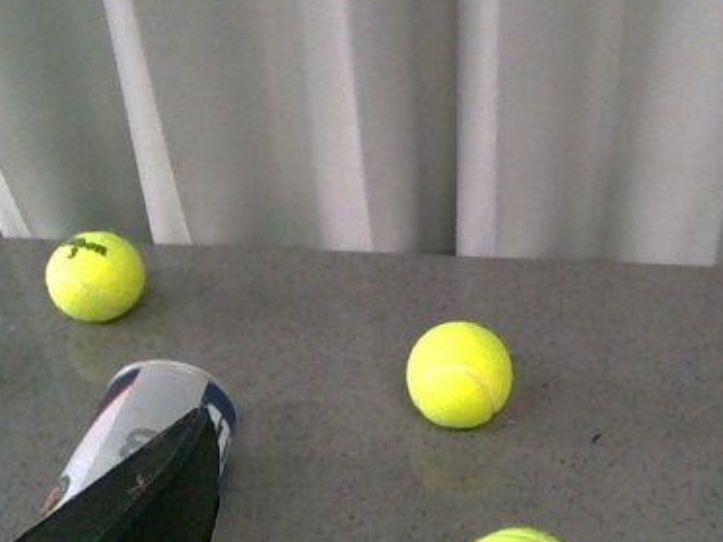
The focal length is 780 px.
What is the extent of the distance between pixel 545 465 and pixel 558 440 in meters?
0.024

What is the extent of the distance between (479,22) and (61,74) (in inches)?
14.29

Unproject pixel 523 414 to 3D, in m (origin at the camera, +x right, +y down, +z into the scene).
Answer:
(0.108, 0.096, 0.506)

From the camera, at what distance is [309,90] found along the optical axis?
0.644m

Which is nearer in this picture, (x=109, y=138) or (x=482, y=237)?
(x=482, y=237)

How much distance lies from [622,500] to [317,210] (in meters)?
0.385

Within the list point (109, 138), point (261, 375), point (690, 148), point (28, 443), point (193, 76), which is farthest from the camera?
point (109, 138)

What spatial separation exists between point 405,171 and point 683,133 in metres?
0.235

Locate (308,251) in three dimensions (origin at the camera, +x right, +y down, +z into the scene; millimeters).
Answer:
(-46, -18, 713)

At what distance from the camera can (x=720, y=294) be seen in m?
0.616

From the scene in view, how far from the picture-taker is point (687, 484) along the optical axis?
44.4cm

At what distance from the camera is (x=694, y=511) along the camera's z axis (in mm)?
427

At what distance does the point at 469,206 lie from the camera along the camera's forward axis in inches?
26.47

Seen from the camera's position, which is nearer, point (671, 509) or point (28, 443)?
point (671, 509)

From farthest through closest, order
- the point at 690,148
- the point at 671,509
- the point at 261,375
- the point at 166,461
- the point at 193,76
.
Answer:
the point at 193,76, the point at 690,148, the point at 261,375, the point at 671,509, the point at 166,461

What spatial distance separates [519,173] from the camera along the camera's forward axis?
64.5cm

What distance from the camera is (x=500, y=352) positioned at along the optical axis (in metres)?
0.485

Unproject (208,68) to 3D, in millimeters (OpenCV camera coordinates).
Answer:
(-123, -166, 655)

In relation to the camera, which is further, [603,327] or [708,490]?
[603,327]

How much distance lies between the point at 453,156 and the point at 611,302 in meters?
0.186

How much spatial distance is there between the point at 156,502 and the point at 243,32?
1.977 feet

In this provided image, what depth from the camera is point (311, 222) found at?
0.728 metres

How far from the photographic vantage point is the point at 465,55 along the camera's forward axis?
60.4 cm
